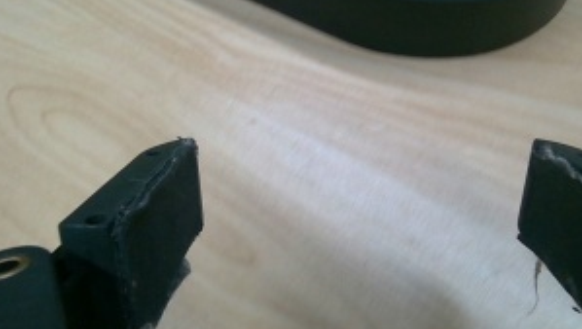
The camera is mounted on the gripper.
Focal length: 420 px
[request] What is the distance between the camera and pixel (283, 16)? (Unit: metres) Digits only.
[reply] 0.186
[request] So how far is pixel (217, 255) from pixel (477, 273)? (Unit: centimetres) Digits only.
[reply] 8.0
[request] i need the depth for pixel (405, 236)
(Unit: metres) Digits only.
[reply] 0.133
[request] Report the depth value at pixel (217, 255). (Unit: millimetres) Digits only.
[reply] 136
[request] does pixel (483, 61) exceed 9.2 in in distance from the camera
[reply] No
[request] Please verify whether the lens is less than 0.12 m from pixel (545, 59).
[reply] No
